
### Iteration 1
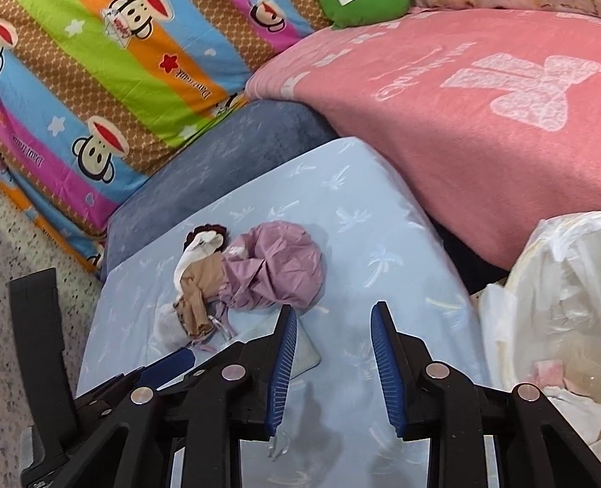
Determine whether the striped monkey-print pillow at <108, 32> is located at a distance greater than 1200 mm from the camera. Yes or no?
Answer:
No.
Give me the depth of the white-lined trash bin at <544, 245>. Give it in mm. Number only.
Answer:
204

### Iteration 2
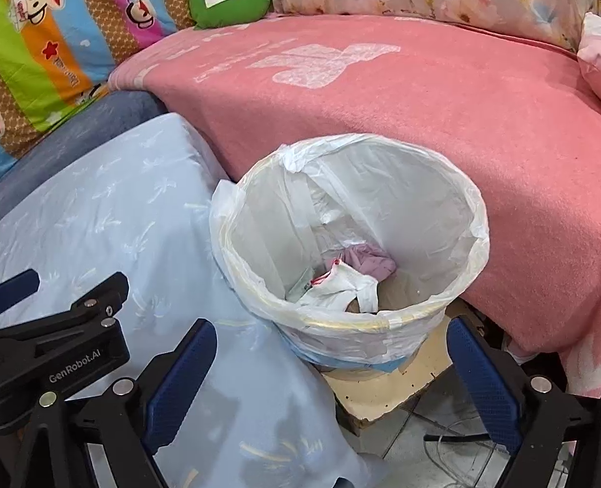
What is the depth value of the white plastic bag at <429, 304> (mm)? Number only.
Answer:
200
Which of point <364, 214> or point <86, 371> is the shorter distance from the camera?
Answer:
point <86, 371>
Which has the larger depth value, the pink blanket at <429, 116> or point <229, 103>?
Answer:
point <229, 103>
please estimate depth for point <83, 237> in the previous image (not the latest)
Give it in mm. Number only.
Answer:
904
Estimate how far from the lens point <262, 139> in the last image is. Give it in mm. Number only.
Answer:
494
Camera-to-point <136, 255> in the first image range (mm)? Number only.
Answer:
630
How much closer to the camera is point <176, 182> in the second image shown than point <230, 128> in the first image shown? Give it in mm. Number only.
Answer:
530
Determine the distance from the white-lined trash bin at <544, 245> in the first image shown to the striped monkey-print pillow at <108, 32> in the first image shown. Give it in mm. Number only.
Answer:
1116
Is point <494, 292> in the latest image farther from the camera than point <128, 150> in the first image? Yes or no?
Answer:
No.
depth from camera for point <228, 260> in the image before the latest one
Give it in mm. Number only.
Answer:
306
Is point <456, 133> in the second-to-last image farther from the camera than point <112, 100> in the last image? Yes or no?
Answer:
No.
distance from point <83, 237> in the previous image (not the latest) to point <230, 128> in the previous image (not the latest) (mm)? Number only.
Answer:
656
